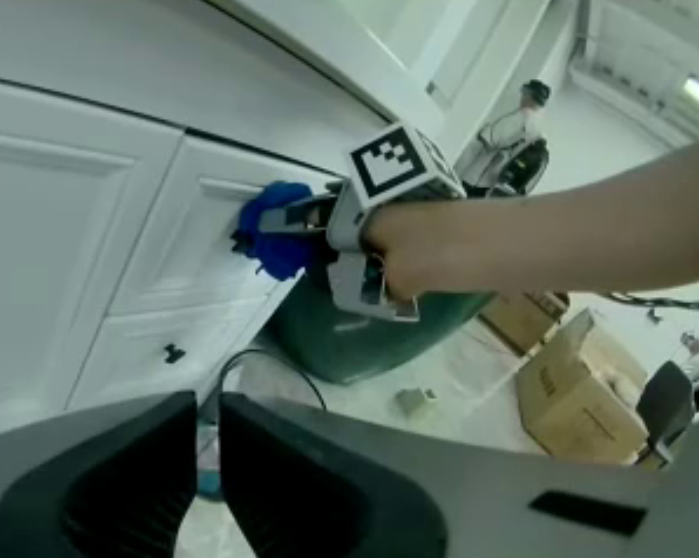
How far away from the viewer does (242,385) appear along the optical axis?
71.3 centimetres

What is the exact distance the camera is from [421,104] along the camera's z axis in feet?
1.323

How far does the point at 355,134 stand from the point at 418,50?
1101 millimetres

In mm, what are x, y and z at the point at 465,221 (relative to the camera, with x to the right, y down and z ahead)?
(90, -42, 286)

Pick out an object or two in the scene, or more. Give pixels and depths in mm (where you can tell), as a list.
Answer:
- cloth (282, 256): 368 mm
- cardboard box (575, 392)

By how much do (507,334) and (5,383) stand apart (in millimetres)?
3012

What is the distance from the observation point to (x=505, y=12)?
1.963 m

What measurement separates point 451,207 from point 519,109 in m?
2.798

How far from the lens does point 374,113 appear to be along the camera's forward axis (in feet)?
1.349

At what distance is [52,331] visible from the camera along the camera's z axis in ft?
0.876

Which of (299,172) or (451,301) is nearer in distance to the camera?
(299,172)

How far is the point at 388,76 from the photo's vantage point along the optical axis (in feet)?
1.036

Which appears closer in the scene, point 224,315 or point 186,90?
point 186,90

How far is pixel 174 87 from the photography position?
0.200 m

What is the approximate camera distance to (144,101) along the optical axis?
0.621ft

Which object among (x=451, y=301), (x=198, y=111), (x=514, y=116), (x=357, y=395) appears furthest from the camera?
(x=514, y=116)

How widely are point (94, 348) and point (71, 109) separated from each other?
0.292 meters

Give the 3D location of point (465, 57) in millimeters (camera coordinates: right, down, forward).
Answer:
(774, -1254, 1967)
